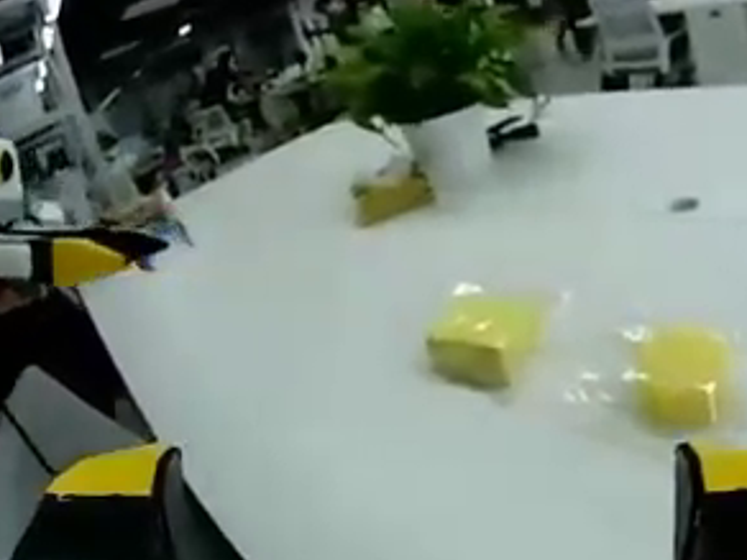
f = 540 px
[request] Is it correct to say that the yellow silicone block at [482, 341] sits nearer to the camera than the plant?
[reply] Yes.
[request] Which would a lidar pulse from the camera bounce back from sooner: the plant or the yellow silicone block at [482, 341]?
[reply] The yellow silicone block.
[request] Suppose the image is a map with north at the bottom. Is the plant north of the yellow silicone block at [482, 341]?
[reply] No.
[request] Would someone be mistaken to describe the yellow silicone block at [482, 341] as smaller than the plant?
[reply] No.
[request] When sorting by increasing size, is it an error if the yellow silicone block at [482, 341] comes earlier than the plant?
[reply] No.
